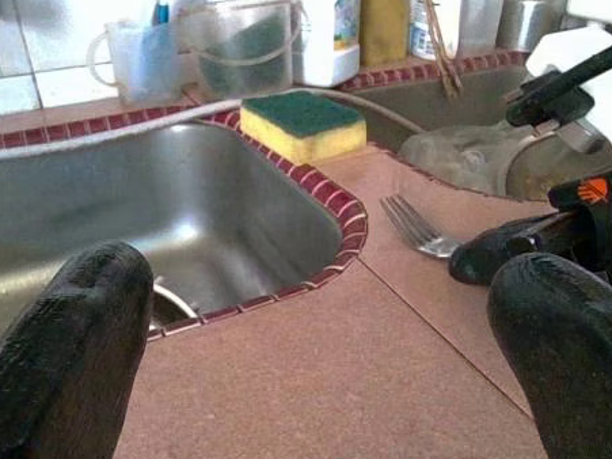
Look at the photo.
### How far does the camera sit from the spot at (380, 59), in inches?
26.8 inches

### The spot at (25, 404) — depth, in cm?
5.9 centimetres

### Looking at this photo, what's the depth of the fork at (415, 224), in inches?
13.5 inches

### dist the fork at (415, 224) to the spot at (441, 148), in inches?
12.3 inches

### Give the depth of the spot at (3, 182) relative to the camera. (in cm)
48.9 centimetres

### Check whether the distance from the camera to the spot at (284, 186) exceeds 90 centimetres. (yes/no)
No

